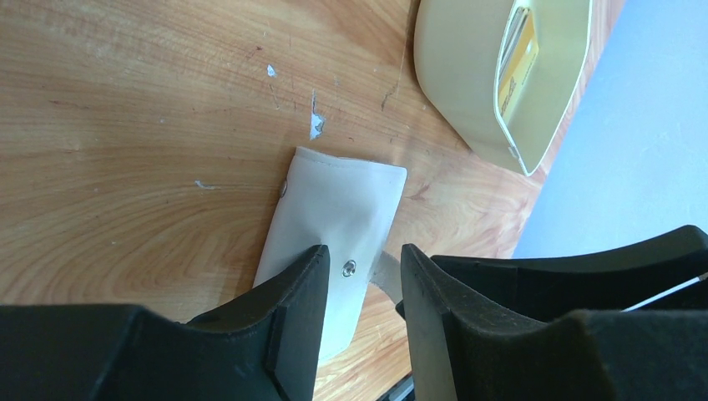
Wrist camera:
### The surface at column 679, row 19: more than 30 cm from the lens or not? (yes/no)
Yes.

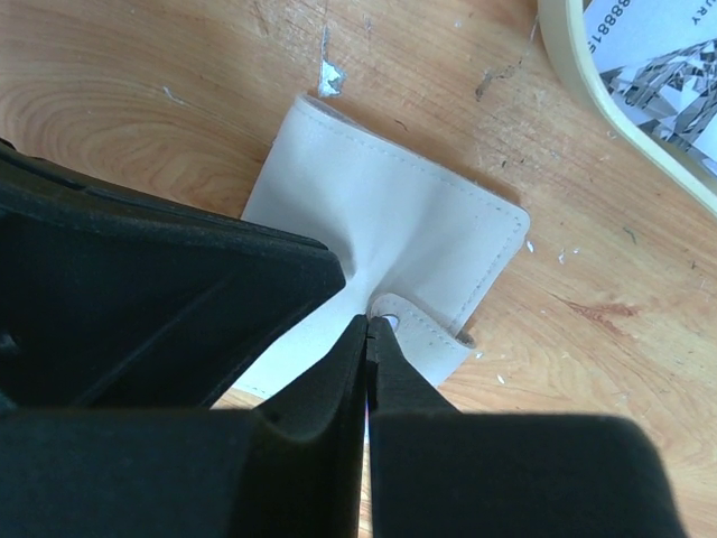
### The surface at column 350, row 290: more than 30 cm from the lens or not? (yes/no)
No.

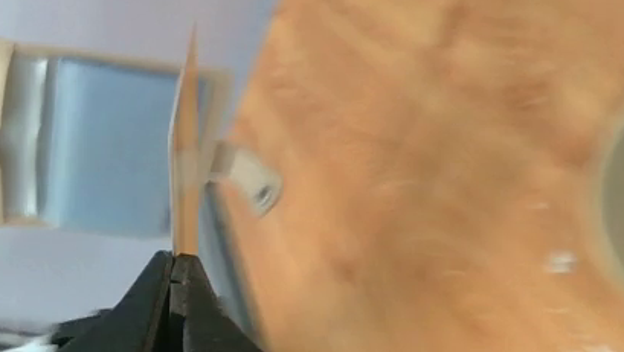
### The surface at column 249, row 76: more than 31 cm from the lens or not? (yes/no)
Yes.

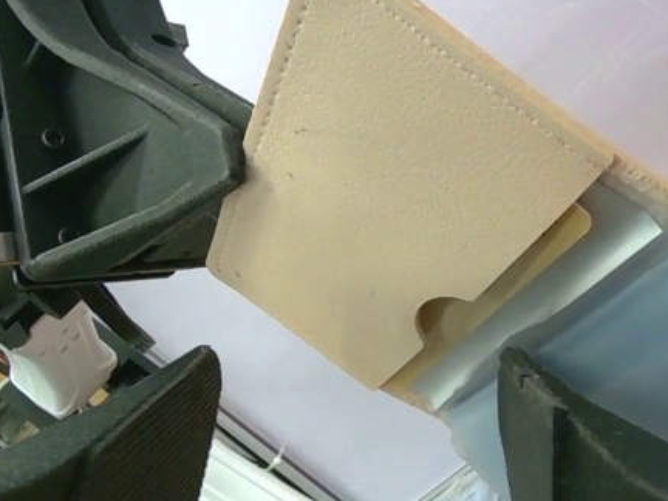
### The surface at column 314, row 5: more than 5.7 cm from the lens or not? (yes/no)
Yes.

